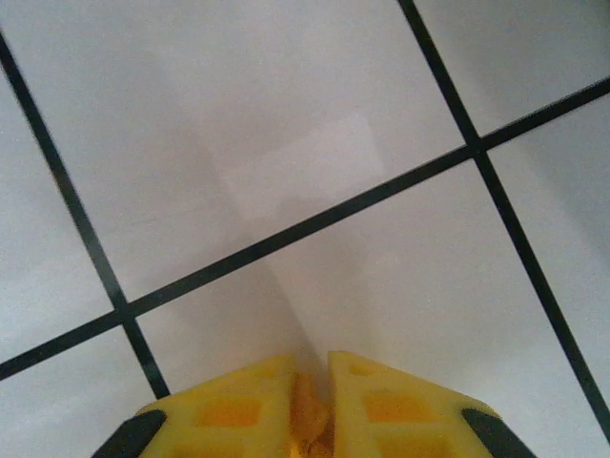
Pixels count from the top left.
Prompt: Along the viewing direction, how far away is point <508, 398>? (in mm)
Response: 96 millimeters

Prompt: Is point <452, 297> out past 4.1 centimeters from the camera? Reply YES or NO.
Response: YES

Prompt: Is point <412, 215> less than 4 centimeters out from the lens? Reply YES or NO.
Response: NO

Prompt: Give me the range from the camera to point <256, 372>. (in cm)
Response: 8.0 centimeters

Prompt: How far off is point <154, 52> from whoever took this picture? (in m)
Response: 0.097 meters

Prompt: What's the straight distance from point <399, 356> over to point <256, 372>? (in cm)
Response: 3.8 centimeters

